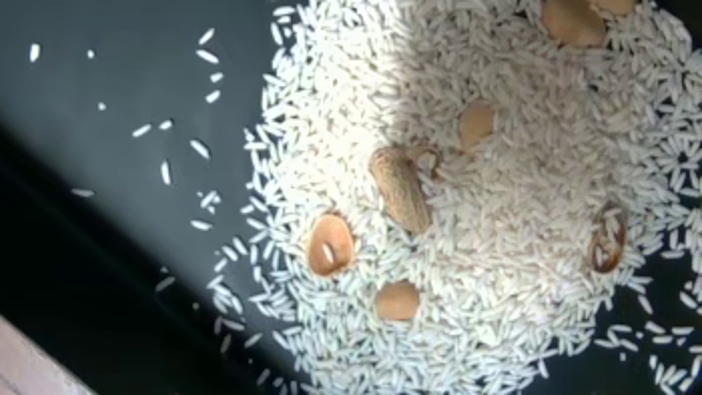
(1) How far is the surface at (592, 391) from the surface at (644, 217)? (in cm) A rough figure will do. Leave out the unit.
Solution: 6
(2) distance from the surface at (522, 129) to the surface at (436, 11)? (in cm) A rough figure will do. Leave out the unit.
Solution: 4
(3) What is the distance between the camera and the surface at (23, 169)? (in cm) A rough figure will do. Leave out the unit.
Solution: 20
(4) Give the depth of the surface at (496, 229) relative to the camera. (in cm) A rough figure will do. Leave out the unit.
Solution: 19
